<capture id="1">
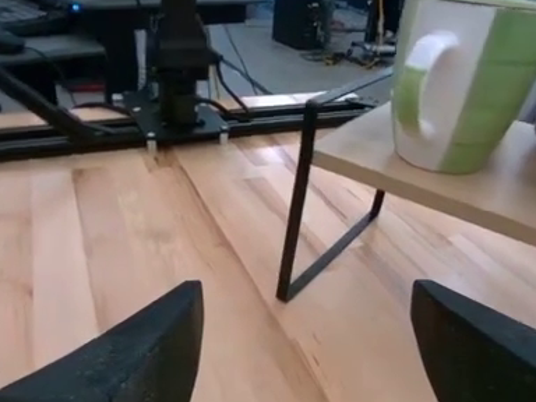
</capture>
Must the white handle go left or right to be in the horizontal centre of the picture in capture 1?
Left.
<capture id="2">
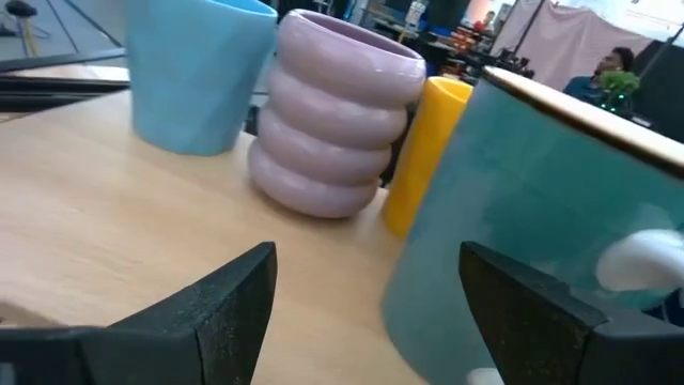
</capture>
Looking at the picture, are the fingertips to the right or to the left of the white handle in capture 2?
Left.
